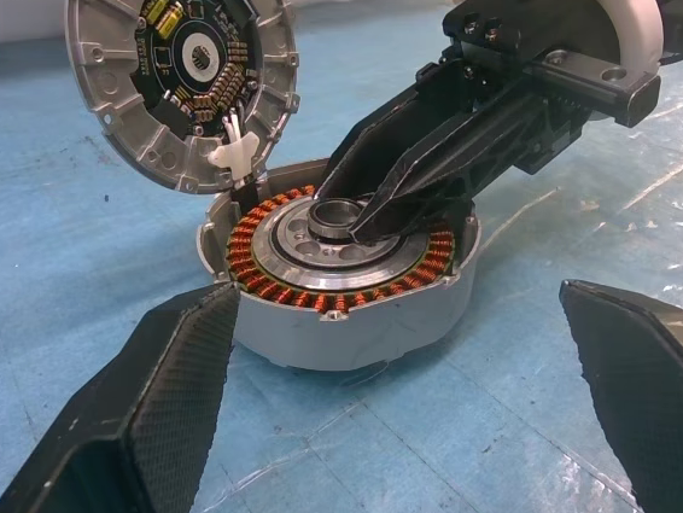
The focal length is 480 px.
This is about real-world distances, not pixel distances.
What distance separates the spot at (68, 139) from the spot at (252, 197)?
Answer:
I get 19.9 centimeters.
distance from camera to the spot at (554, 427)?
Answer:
The depth is 13.7 centimeters.
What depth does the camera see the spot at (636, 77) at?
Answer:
Roughly 12.8 centimeters from the viewpoint.
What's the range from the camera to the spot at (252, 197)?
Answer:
I'd estimate 18.6 centimeters.
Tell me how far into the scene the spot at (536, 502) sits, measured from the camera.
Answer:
Around 12.0 centimeters.
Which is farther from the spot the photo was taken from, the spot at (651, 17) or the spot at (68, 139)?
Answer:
the spot at (68, 139)
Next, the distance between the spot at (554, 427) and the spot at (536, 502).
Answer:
My estimate is 2.5 centimeters.
